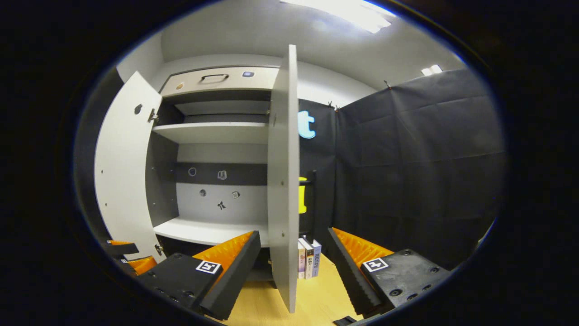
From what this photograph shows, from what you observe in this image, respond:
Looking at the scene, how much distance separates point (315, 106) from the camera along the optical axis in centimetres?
118.1

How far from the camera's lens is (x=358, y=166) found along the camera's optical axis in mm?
1023

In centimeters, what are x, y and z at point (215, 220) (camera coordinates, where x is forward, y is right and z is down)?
(60.4, -37.2, 30.4)

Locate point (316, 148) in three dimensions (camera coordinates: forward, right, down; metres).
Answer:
(1.144, 0.217, -0.170)

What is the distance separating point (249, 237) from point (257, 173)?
0.562 meters

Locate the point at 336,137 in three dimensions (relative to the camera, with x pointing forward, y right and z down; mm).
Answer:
(1223, 421, -295)

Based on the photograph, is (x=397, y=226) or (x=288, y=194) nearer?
(x=288, y=194)

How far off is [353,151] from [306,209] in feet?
2.135

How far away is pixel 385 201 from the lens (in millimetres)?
784

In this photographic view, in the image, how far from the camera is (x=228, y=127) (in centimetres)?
45.0

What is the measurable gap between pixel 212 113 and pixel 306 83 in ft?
3.845

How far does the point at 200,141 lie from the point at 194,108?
19.5cm

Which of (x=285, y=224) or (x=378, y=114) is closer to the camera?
(x=285, y=224)

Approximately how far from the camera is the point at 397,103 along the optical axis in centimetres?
71.8

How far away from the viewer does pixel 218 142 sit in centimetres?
62.5

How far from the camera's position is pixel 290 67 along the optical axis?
0.667 ft

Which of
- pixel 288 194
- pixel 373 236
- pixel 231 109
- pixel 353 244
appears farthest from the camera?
pixel 373 236

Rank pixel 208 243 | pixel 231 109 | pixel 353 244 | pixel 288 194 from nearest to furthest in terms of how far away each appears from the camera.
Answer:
pixel 353 244 → pixel 288 194 → pixel 208 243 → pixel 231 109

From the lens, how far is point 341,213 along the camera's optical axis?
43.02 inches

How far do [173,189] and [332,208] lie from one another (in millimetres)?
1174

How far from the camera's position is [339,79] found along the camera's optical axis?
5.078 ft

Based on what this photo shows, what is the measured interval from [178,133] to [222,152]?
25.2 cm

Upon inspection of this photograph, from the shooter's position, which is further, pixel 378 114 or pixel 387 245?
pixel 378 114
